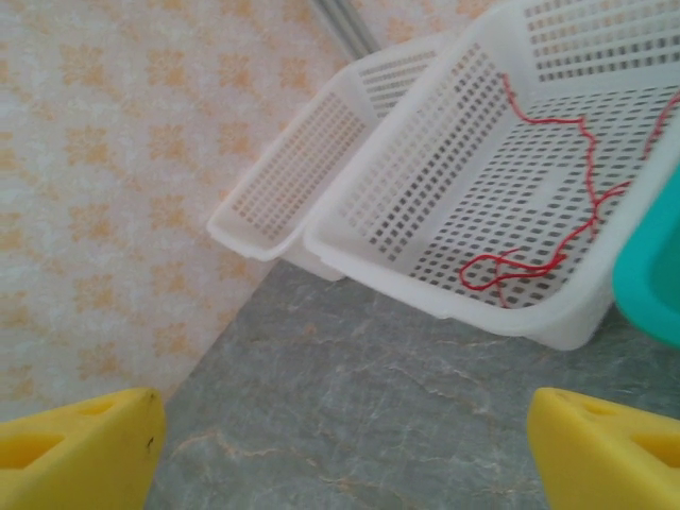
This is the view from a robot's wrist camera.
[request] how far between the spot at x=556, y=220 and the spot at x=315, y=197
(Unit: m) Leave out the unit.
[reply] 0.385
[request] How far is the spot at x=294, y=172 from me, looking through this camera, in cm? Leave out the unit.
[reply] 64.9
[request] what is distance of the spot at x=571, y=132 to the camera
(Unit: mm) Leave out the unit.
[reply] 396
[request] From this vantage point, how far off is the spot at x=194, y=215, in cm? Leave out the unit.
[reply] 59.7
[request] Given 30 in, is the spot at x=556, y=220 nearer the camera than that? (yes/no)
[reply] Yes.
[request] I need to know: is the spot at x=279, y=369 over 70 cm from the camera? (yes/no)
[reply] No.
